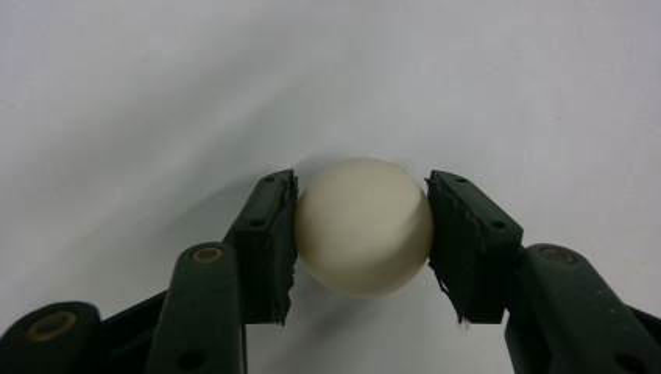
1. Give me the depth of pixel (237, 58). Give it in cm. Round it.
Estimated at 12 cm.
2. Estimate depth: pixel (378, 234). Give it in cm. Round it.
That's 7 cm.
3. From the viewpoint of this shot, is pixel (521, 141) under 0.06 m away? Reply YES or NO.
NO.
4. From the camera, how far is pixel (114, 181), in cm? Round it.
Maybe 11 cm.
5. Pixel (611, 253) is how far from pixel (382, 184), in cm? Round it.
approx 10 cm
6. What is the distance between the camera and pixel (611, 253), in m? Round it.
I'd estimate 0.12 m.
